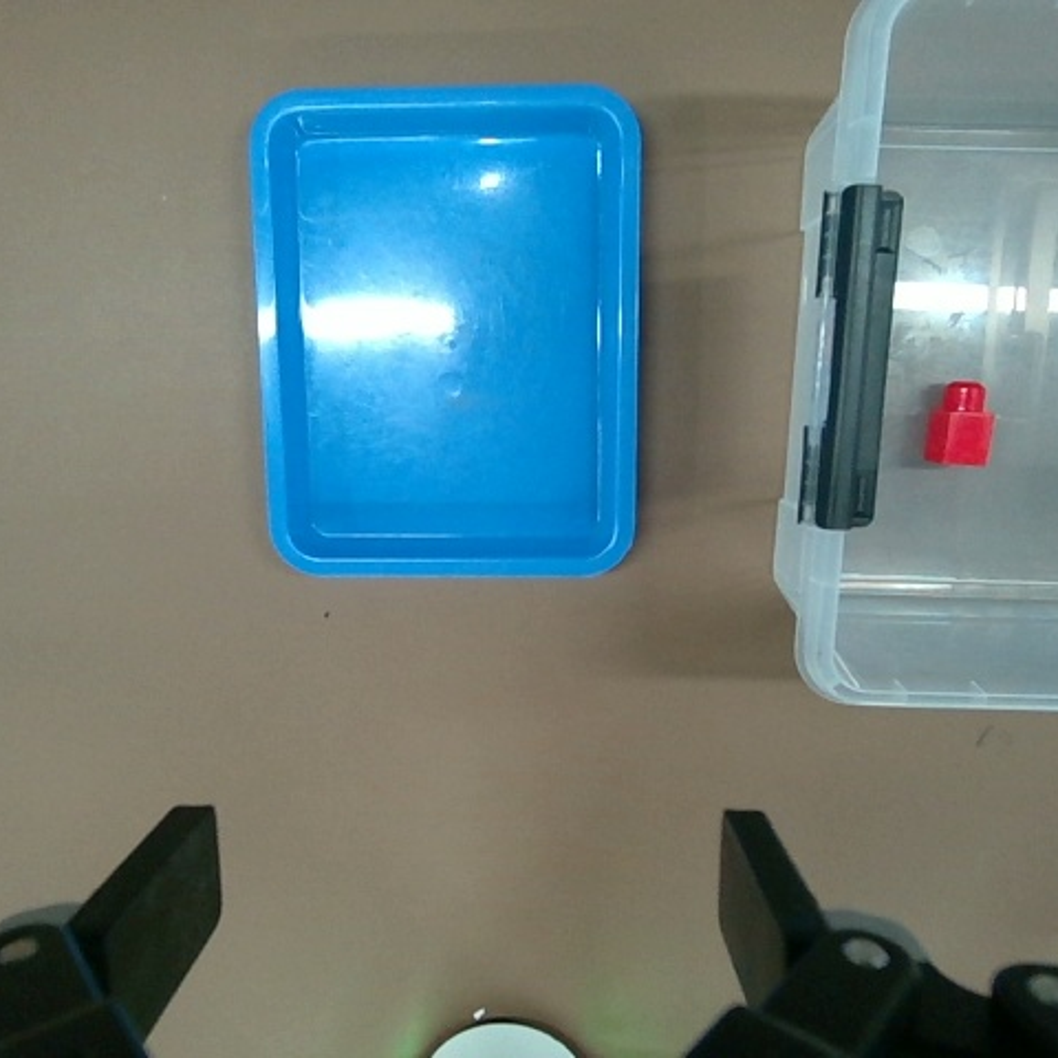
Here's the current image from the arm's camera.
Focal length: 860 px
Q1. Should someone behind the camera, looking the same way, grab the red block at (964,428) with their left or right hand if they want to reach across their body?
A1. left

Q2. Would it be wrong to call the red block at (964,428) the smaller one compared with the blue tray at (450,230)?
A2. no

